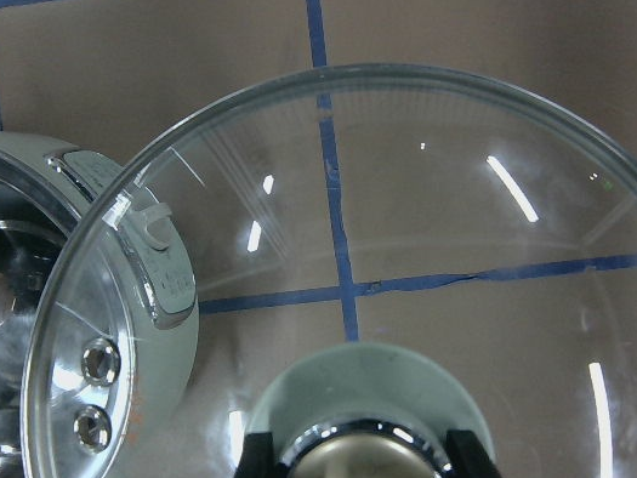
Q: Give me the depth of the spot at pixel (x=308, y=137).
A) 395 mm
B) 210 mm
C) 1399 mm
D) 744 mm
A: A) 395 mm
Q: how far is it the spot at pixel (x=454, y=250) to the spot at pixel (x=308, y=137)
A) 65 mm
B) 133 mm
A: B) 133 mm
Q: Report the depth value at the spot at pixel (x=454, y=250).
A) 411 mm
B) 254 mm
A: A) 411 mm
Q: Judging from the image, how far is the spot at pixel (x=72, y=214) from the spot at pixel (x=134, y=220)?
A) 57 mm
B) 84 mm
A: A) 57 mm
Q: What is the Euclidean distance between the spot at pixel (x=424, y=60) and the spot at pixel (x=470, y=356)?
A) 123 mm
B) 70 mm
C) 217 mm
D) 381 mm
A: C) 217 mm
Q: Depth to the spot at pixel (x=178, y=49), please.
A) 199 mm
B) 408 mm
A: B) 408 mm
